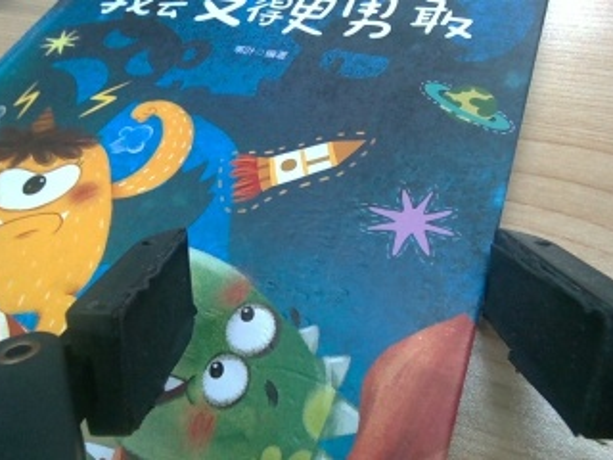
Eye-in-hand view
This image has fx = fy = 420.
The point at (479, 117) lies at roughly 4.9in from the camera.
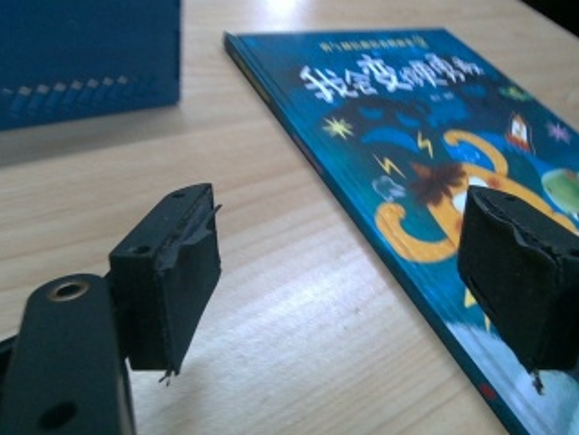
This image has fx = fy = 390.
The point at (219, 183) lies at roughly 7.2in from the camera.
